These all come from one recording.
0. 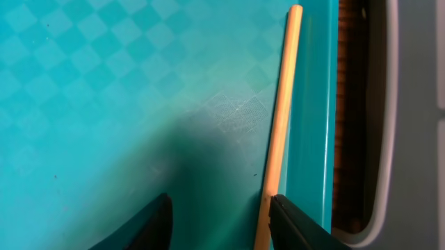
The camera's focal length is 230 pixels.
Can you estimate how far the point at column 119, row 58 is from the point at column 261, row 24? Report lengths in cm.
7.9 cm.

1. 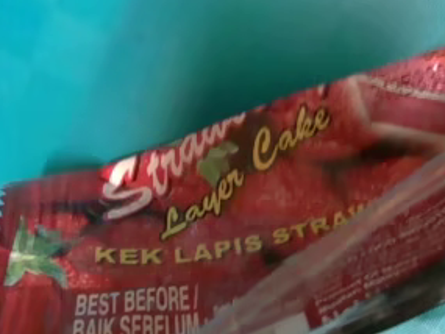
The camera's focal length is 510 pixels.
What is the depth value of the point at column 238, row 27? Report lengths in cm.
9.7 cm.

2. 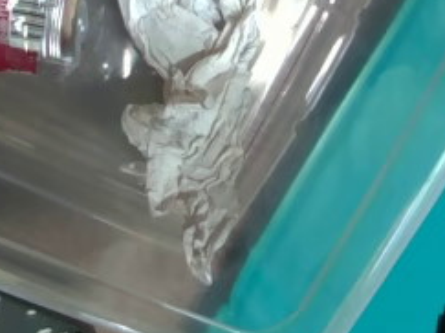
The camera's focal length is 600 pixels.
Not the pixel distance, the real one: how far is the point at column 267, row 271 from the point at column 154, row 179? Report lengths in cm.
7.6 cm.

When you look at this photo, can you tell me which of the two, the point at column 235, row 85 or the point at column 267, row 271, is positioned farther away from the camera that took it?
The point at column 267, row 271.

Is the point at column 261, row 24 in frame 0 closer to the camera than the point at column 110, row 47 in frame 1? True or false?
False.

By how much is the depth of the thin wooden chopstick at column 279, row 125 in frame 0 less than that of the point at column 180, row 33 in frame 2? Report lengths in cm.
9.7 cm.

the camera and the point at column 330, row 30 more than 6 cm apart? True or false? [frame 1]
True.

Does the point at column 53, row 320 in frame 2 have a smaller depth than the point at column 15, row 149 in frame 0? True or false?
False.

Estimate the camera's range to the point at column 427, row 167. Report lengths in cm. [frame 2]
15.9 cm.

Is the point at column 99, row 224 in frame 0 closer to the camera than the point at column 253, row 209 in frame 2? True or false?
True.

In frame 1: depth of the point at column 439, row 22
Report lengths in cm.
9.0 cm.

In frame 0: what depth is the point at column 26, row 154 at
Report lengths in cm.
10.7 cm.

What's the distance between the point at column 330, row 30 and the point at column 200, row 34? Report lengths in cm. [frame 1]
2.5 cm.

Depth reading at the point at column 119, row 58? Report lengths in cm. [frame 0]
11.6 cm.

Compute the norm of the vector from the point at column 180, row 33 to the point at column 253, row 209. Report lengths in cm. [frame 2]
8.5 cm.

